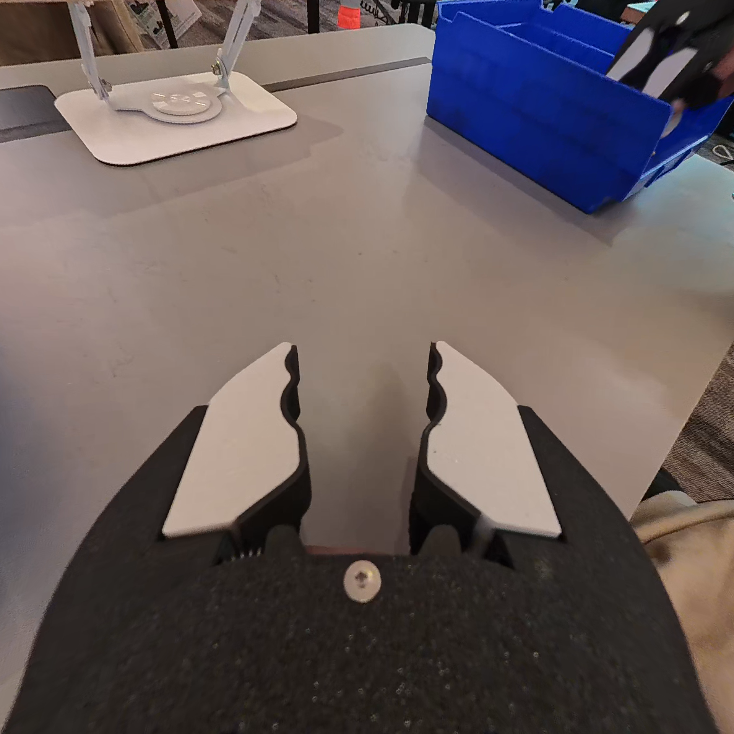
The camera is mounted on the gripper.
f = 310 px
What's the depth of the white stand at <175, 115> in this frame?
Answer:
34.0 cm
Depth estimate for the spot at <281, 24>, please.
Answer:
271.1 cm
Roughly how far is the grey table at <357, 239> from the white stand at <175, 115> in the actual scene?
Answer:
26.5 cm
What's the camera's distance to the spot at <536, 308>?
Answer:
26.2 cm
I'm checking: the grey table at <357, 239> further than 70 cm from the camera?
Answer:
No
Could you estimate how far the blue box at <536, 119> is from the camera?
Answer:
32.9 cm
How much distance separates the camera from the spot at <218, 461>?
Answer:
7.3 cm
